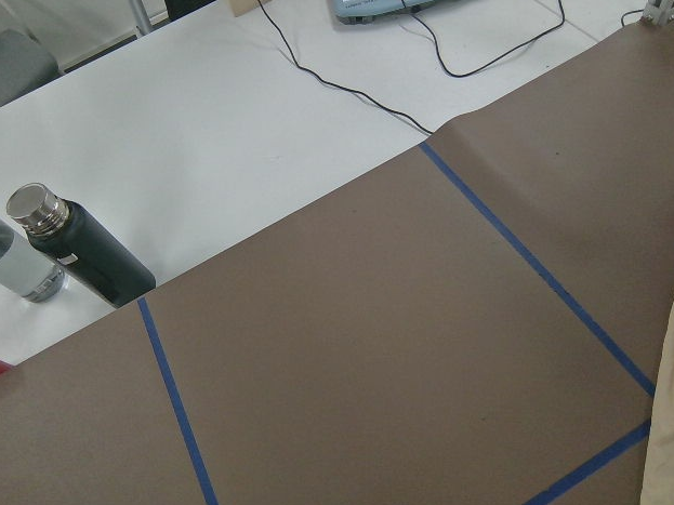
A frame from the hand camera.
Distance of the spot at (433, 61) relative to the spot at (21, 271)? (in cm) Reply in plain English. The actual distance between the spot at (21, 271) and the spot at (433, 61) is close to 73 cm.
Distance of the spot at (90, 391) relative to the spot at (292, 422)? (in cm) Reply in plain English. The actual distance between the spot at (292, 422) and the spot at (90, 391) is close to 24 cm.
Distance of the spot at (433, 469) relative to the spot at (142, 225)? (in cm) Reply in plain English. The actual distance between the spot at (142, 225) and the spot at (433, 469) is close to 58 cm.
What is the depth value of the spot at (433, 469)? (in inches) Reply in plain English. The spot at (433, 469) sits 18 in from the camera.
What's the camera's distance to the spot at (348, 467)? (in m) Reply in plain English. The spot at (348, 467) is at a depth of 0.47 m.
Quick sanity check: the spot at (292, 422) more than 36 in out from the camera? no
